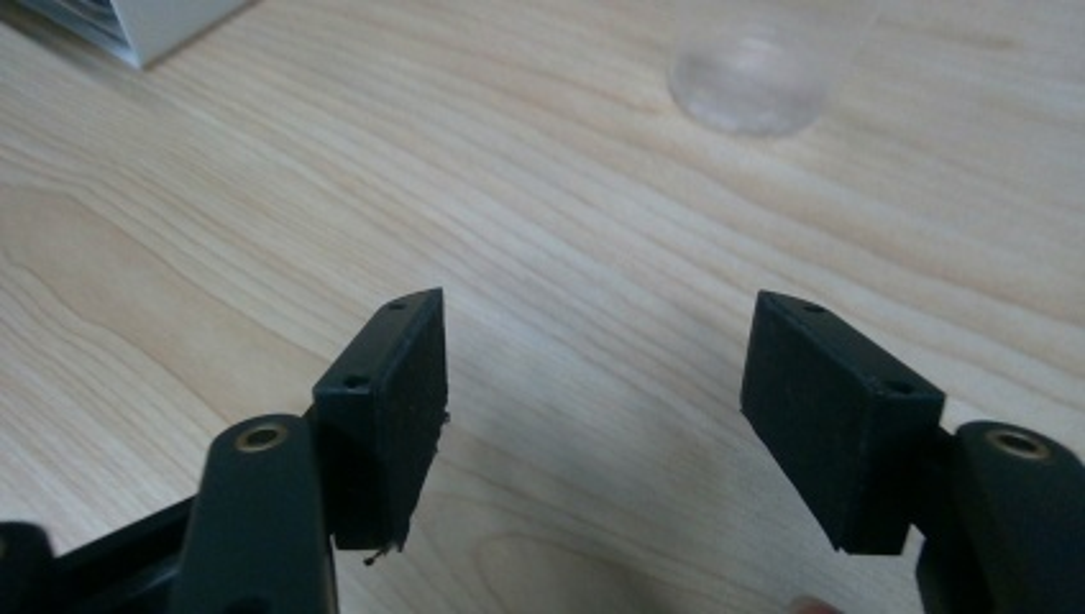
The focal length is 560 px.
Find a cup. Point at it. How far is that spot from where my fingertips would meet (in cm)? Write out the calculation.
Where the fingertips would meet: at (585, 339), depth ~ 11.2 cm
Cup: at (763, 49), depth ~ 15.1 cm
Forward = object depth - fingertip depth = 15.1 - 11.2 = 3.9 cm
Right of the fingertips ~ 5.2 cm
Down from the fingertips ~ -7.7 cm
Total distance = sqrt(forward**2 + right**2 + down**2) = sqrt(3.9**2 + 5.2**2 + (-7.7)**2) = 10.1 cm
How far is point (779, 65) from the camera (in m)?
0.152
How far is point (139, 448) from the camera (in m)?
0.119
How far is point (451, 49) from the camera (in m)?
0.190
